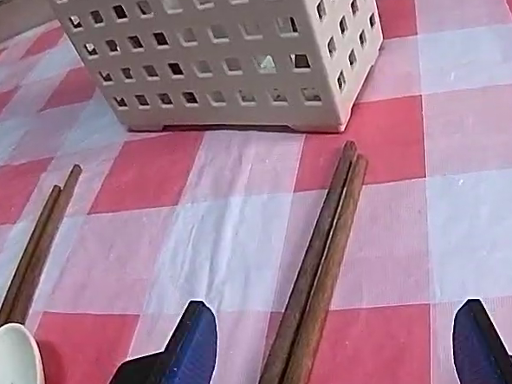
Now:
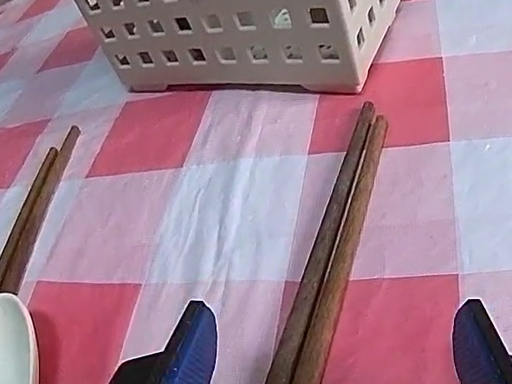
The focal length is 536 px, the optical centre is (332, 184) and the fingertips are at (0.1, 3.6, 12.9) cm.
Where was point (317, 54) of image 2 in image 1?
[301, 96]
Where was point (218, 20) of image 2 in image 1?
[208, 65]
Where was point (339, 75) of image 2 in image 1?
[322, 116]
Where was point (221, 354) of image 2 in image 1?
[211, 378]
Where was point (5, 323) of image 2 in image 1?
[13, 352]
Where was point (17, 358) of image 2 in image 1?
out of view
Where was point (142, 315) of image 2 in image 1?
[141, 342]
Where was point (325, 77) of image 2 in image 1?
[309, 118]
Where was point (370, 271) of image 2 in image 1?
[349, 302]
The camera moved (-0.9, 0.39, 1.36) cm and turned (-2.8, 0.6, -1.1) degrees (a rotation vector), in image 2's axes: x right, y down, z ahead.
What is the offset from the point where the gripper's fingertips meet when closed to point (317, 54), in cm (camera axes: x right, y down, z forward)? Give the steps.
In image 1: (301, 96)
Lens distortion: small
With the camera's turn undone = (301, 96) rotated by (2.8, -0.6, 1.1) degrees = (297, 68)
Disparity in x = 297 - 317 = -20 px
Pixels from centre = 297 - 332 = -35 px
Depth = (focal length * move right - pixels from centre * move ahead) / disparity = (536 * (-0.9) - (-35) * 1.36) / (-20) = (-482.4 - (-47.6)) / (-20) = -434.8 / (-20) = 21.7 cm
Right of the camera = (x - centre x) * depth / focal length = (317 - 332) * 21.7 / 536 = -0.6 cm
Down from the camera = (y - centre y) * depth / focal length = (54 - 184) * 21.7 / 536 = -5.3 cm
From the fingertips = (right, down, depth) - fingertips = (-0.6, -5.3, 21.7) - (0.1, 3.6, 12.9) = (-0.7, -8.9, 8.8) cm
Would the fingertips close on that exact spot? no
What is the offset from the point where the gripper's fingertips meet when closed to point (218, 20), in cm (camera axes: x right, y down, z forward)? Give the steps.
In image 1: (208, 65)
Lens distortion: too large to triangulate
Estimated depth ≈ 22.3 cm
Right of the camera ≈ -5.0 cm
Down from the camera ≈ -7.2 cm
From the fingertips = (right, down, depth) - fingertips = (-5.0, -7.2, 22.3) - (0.1, 3.6, 12.9) = (-5.1, -10.8, 9.4) cm
Would the fingertips close on that exact spot? no
